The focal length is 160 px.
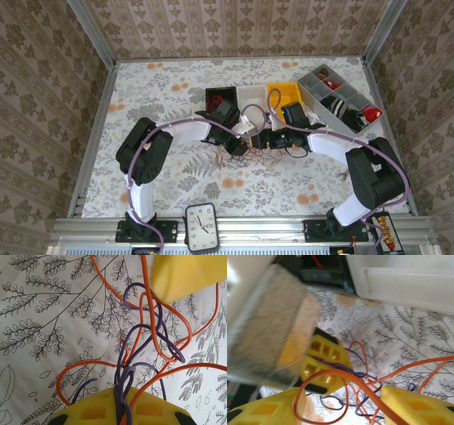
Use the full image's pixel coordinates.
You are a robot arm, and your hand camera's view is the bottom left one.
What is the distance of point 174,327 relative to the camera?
0.443 feet

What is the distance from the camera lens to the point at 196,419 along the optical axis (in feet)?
0.468

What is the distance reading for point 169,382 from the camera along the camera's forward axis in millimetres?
132

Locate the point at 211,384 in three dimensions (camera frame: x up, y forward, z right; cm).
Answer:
(-4.2, 15.0, 9.4)

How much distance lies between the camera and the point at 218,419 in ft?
0.501

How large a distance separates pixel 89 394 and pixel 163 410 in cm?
5.6

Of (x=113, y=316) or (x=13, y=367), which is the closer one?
(x=13, y=367)

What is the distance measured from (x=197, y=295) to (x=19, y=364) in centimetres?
15.5

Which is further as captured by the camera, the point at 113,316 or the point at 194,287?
the point at 113,316

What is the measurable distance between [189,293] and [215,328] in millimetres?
106

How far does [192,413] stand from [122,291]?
122mm

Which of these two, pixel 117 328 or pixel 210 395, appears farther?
pixel 210 395

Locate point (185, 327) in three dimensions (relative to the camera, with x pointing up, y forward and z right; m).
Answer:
(0.011, 0.140, 0.065)

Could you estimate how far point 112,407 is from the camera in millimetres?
70

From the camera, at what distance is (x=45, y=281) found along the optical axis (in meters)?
0.100

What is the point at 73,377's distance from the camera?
4.13 inches

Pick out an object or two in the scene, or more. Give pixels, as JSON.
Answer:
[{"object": "cables", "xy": [120, 394]}]

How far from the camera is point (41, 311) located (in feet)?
0.324
